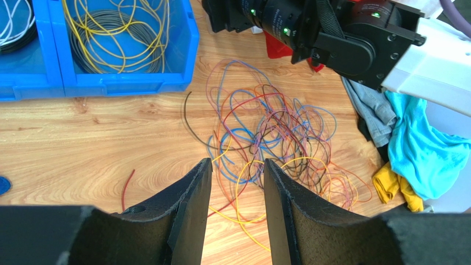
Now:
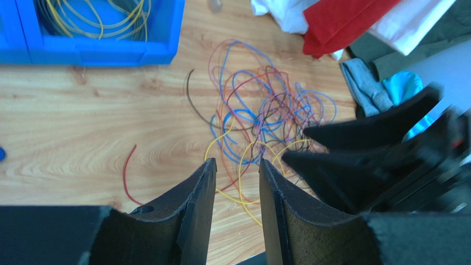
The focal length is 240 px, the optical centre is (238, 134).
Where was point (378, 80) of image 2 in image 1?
[380, 91]
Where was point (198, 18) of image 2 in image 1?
hidden
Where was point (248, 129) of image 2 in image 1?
[246, 148]
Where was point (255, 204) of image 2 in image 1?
[253, 223]
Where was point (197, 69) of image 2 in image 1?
[194, 90]
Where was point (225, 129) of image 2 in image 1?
[222, 149]
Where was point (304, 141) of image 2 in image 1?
[303, 158]
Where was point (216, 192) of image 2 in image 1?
[213, 212]
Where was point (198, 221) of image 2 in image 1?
on the gripper
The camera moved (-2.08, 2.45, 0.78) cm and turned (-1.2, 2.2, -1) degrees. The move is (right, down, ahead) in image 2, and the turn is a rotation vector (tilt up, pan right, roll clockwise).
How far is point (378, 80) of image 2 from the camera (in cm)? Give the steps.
Match in image 1: (380, 91)
Lens distortion: small
With the camera's turn undone = (380, 91) rotated by (1.2, -2.2, 1) degrees = (369, 89)
Disparity in x = 369 − 378 = -9 px, too small to triangulate
Depth by eye ≈ 65.8 cm
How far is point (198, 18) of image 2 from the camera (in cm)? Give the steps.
Match in image 1: hidden, so can't triangulate
Depth by eye ≈ 42.6 cm
